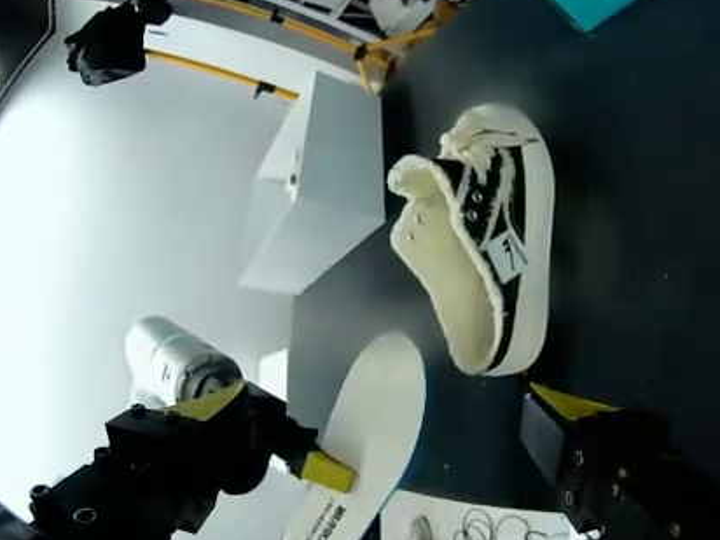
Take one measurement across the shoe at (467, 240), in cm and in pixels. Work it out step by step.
Real size ~ 13.5 cm
Opposite edges: (392, 240), (549, 240)
Apparent size = 549 - 392 = 157 px
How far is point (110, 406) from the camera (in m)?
1.12
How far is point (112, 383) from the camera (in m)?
1.16
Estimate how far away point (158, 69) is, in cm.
162.9
